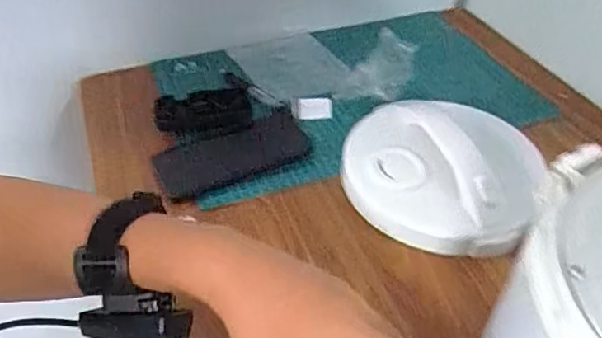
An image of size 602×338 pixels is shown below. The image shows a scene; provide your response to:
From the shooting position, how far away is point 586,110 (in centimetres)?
68.9

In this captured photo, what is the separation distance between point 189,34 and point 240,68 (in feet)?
0.510

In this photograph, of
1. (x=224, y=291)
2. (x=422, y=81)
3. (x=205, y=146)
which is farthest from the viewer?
(x=422, y=81)

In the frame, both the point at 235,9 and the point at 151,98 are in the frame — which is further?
the point at 235,9

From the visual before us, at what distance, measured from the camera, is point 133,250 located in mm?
309

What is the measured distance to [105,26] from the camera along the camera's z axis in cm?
82.5

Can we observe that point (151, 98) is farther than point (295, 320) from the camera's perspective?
Yes

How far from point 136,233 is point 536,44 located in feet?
3.054

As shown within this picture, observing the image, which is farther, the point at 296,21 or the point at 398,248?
the point at 296,21

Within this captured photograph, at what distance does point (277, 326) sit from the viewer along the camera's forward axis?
0.980 ft

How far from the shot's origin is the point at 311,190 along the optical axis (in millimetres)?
546

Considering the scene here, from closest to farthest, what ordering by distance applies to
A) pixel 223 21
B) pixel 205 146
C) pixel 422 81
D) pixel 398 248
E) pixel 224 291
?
pixel 224 291 < pixel 398 248 < pixel 205 146 < pixel 422 81 < pixel 223 21

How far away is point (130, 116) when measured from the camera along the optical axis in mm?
631

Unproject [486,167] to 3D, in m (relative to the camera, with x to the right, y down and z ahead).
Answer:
(0.169, -0.001, 0.494)

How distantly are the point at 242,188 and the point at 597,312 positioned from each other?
1.235 ft

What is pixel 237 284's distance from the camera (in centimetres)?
29.9

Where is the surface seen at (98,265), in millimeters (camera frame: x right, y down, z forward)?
(-117, 56, 314)

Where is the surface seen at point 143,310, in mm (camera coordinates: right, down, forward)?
(-98, 88, 337)

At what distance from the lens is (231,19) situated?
0.753 metres

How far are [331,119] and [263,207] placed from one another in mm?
162

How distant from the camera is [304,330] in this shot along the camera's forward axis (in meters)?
0.299

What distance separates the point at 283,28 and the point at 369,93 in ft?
0.661

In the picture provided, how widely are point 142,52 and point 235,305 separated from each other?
0.703 m
